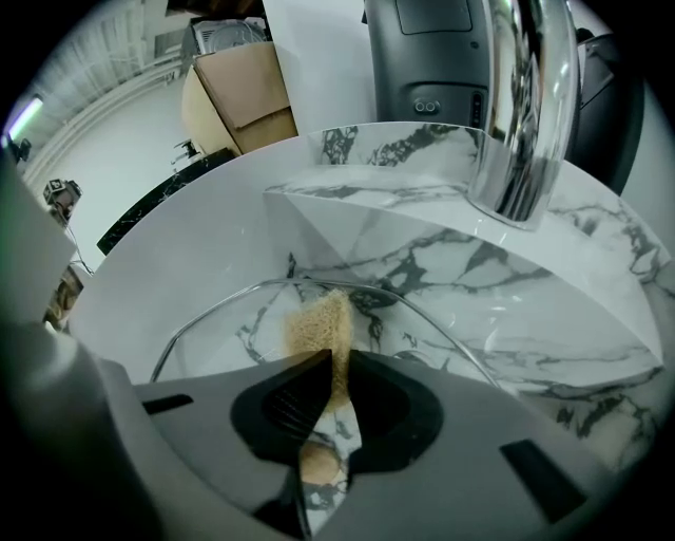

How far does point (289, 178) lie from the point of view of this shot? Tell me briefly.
Depth: 156mm.
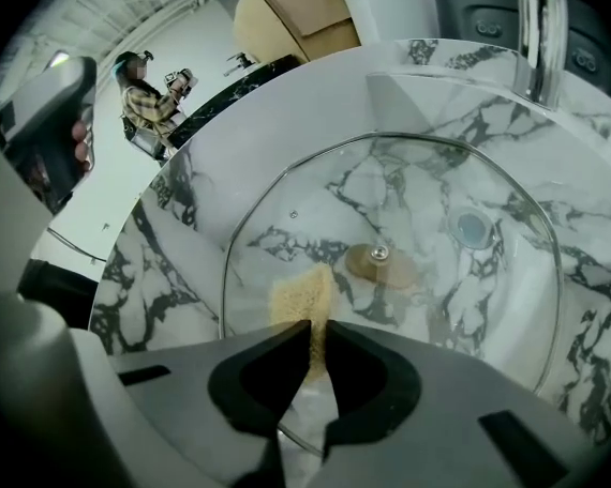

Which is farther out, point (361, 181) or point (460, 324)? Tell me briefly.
Point (361, 181) is further.
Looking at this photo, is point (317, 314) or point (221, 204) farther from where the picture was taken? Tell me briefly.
My answer is point (221, 204).
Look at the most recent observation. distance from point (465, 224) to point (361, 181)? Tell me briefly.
That's roughly 153mm.
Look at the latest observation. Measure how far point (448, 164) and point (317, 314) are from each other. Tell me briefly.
approx 231mm
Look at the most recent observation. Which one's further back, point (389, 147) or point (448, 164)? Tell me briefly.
Point (389, 147), by depth.
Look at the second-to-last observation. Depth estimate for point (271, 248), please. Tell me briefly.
Point (271, 248) sits about 185mm away.
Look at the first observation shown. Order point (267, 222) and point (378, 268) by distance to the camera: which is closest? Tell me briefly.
The closer one is point (378, 268).
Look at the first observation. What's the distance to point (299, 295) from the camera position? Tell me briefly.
Depth: 211mm.
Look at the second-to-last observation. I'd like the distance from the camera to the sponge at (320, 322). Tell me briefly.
Around 117mm.
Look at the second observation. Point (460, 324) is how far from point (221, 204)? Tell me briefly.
That's roughly 291mm.
